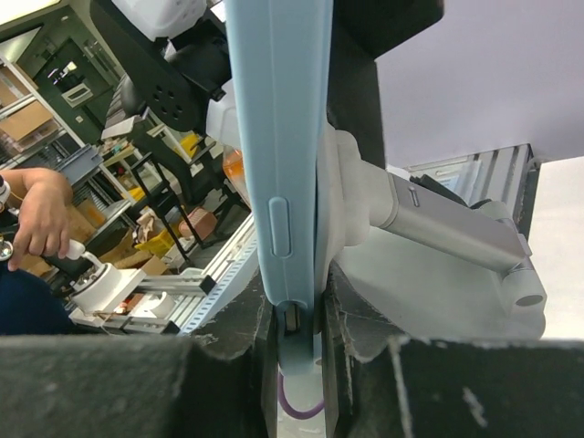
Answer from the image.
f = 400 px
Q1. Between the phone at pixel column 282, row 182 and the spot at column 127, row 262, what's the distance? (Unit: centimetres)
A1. 297.8

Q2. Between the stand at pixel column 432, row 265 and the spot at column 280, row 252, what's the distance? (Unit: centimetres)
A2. 10.0

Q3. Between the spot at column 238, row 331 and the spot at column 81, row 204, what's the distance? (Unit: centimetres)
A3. 358.5

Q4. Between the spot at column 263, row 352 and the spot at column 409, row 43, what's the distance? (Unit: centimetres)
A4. 59.4

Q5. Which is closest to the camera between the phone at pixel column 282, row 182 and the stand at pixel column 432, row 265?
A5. phone

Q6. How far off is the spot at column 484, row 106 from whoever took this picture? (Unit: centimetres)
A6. 57.2

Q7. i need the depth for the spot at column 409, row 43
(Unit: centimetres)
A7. 56.5

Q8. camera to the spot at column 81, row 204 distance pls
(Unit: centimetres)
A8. 324.1

